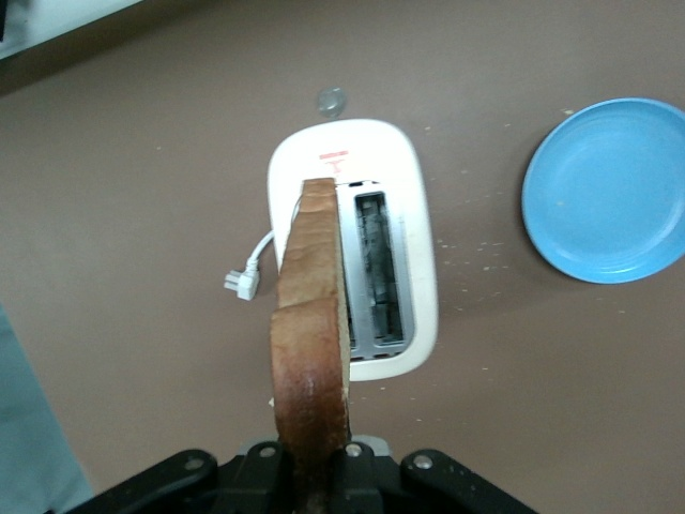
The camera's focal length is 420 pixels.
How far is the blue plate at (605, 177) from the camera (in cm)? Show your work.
True span ≈ 19.5 cm
Edges: (603, 102), (603, 283)
Span in pixels = 283 − 102 = 181 px
Depth = focal length × true span ÷ span in pixels = 420 × 19.5 ÷ 181 = 45.2 cm
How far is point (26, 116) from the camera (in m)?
0.503
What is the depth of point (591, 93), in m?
0.450
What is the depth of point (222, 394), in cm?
54.9
